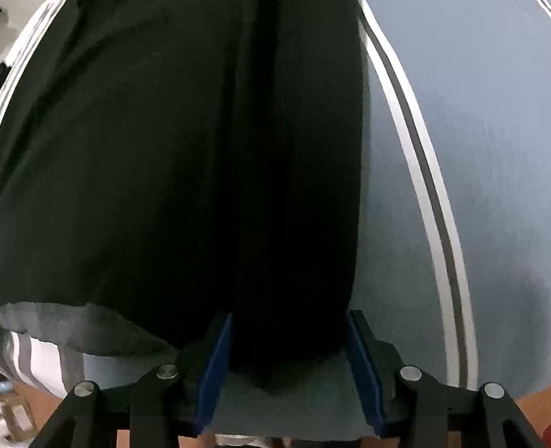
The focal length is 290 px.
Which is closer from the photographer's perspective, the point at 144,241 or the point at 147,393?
the point at 147,393

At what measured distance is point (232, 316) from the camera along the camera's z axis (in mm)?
108

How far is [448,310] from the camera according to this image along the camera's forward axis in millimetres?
111

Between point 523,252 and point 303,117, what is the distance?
12.7cm

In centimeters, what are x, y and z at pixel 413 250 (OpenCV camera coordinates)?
(6.2, 1.2, 12.0)

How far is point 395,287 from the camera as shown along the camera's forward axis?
119mm

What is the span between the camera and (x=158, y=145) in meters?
0.139

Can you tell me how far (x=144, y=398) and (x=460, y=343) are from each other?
12.9 centimetres

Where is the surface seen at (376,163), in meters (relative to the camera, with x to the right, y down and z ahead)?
(0.048, -0.029, 0.130)

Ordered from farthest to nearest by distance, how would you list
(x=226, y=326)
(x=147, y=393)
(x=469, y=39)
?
(x=469, y=39) → (x=226, y=326) → (x=147, y=393)

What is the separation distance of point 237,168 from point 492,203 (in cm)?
12.4

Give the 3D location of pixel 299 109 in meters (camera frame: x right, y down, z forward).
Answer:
(0.010, -0.051, 0.123)

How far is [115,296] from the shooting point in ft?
0.441

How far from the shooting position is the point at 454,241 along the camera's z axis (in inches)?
4.55

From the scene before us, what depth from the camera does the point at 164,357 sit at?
127mm

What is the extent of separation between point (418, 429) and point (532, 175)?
0.460ft

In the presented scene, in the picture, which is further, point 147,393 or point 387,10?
point 387,10

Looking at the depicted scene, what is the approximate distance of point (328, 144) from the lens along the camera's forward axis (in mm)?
123

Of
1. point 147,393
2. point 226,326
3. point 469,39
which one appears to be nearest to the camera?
point 147,393

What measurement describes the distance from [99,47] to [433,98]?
8.97 inches

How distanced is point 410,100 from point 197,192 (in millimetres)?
118

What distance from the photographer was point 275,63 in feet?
0.411

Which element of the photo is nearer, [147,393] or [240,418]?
[147,393]
